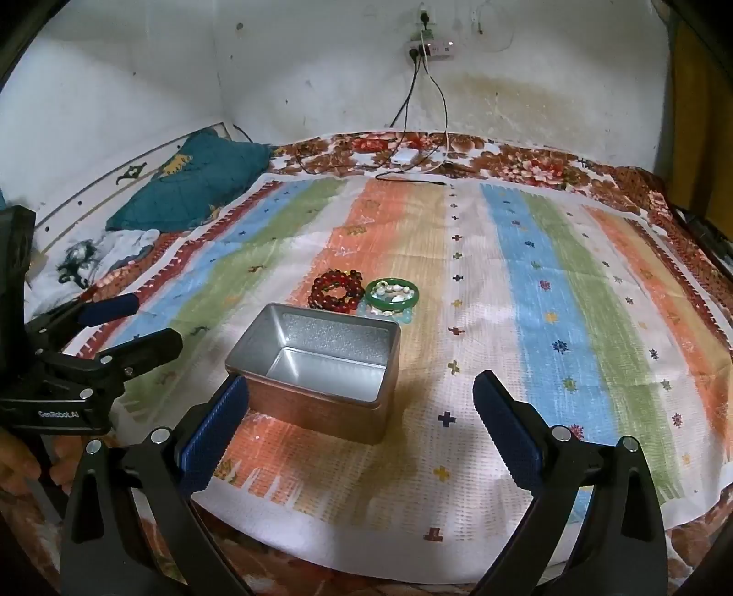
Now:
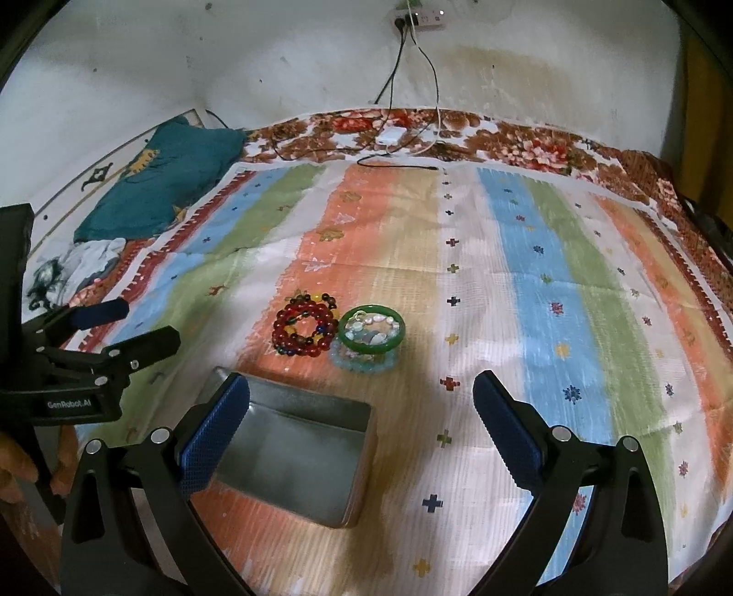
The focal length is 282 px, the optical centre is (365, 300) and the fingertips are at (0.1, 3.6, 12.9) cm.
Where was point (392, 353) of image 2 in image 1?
[408, 310]
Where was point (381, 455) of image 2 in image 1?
[401, 384]
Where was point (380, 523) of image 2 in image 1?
[403, 434]
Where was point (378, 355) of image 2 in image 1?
[397, 312]
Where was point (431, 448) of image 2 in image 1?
[443, 375]
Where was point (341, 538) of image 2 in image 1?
[367, 453]
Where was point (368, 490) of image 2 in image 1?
[390, 412]
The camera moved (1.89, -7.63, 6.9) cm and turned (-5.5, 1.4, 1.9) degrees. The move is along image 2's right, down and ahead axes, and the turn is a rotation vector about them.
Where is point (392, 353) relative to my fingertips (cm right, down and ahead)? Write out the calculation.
Same point in image 1: (408, 310)
Lens distortion: small
Corrected for the turn = (408, 310) rotated by (5.5, -1.4, -1.9) degrees = (401, 282)
Parallax in y = 282 − 353 = -71 px
Pixels from centre = 282 − 300 = -18 px
Depth = (focal length × move down − pixels from centre × move ahead) / parallax = (282 × (-7.63) − (-18) × 6.9) / (-71) = (-2151.66 − (-124.2)) / (-71) = -2027.46 / (-71) = 28.6 cm
Right of the camera = (x − centre x) × depth / focal length = (392 − 365) × 28.6 / 282 = 2.7 cm
Down from the camera = (y − centre y) × depth / focal length = (353 − 300) × 28.6 / 282 = 5.4 cm
Offset = (right, down, depth) − fingertips = (2.7, 5.4, 28.6) − (0.1, 3.6, 12.9) = (2.6, 1.8, 15.7) cm
Between the fingers? no
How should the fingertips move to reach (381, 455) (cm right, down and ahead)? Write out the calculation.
Same point in image 1: (401, 384)
Lens distortion: too large to triangulate
Estimated depth ≈ 21.5 cm
Right of the camera ≈ 1.4 cm
Down from the camera ≈ 13.2 cm
Offset = (right, down, depth) − fingertips = (1.4, 13.2, 21.5) − (0.1, 3.6, 12.9) = (1.3, 9.6, 8.6) cm
Between the fingers? no
